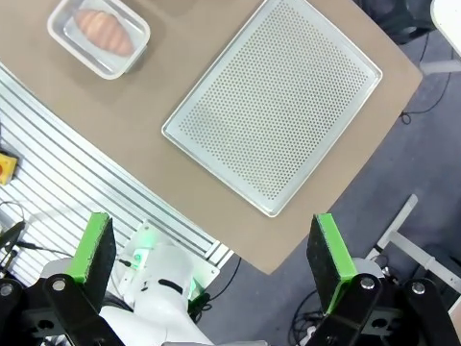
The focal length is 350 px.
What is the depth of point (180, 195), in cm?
71.7
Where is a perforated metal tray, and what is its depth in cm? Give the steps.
Position in the image: (272, 105)
Edges: (216, 175), (336, 27)
Size in pixels = sqrt((336 - 216)^2 + (175 - 27)^2) = 191 px
Real size: about 40.9 cm
Distance from the camera = focal length * real size / size in pixels = 350 * 40.9 / 191 = 74.9 cm
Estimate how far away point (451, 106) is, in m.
1.656
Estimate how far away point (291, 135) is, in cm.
71.7
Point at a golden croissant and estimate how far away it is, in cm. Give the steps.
Position in the image: (101, 28)
Edges: (93, 43), (117, 19)
Size in pixels = sqrt((117 - 93)^2 + (43 - 19)^2) = 34 px
Real size: about 6.7 cm
Distance from the camera = focal length * real size / size in pixels = 350 * 6.7 / 34 = 69.0 cm
